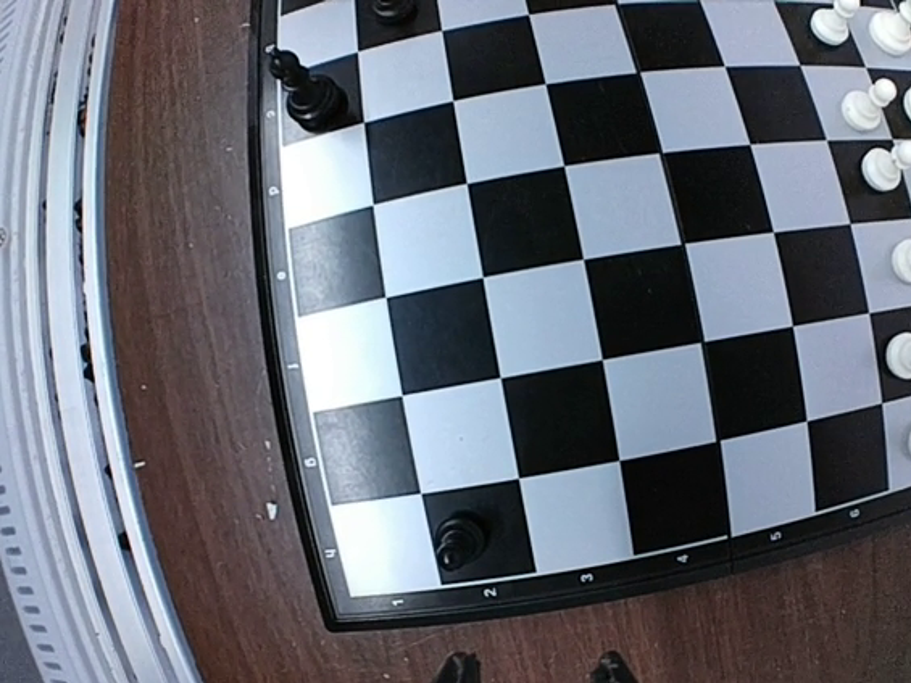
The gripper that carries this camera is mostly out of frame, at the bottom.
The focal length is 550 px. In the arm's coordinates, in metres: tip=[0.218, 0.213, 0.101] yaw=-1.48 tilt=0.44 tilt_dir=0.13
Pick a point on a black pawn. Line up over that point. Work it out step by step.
Black pawn: at (460, 540)
Spot straight below the gripper: (537, 560)
Offset right in the picture: about -0.023 m
Offset up in the picture: about 0.008 m
Picture right, in the arm's axes = (cos(yaw), sin(yaw)) = (cos(-1.48), sin(-1.48)) = (0.091, -0.996)
Picture up, in the arm's axes = (-sin(yaw), cos(yaw)) = (0.996, 0.091)
Move = offset right * picture right + offset up * picture up = -0.023 * (0.091, -0.996) + 0.008 * (0.996, 0.091) = (0.006, 0.024) m
Goal = tip + move = (0.218, 0.213) + (0.006, 0.024) = (0.224, 0.237) m
Length of the move = sqrt(0.006^2 + 0.024^2) = 0.025 m
Lined up to begin with (within 0.02 m)? 0.025 >= 0.02, so no
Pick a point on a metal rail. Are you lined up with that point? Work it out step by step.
Metal rail: at (65, 403)
Spot straight below the gripper: (537, 560)
Offset right in the picture: about -0.216 m
Offset up in the picture: about 0.051 m
Picture right, in the arm's axes = (cos(yaw), sin(yaw)) = (cos(-1.48), sin(-1.48)) = (0.091, -0.996)
Picture up, in the arm's axes = (-sin(yaw), cos(yaw)) = (0.996, 0.091)
Move = offset right * picture right + offset up * picture up = -0.216 * (0.091, -0.996) + 0.051 * (0.996, 0.091) = (0.031, 0.220) m
Goal = tip + move = (0.218, 0.213) + (0.031, 0.220) = (0.249, 0.433) m
Length of the move = sqrt(0.031^2 + 0.220^2) = 0.222 m
Lined up (within 0.02 m)? 0.222 >= 0.02, so no
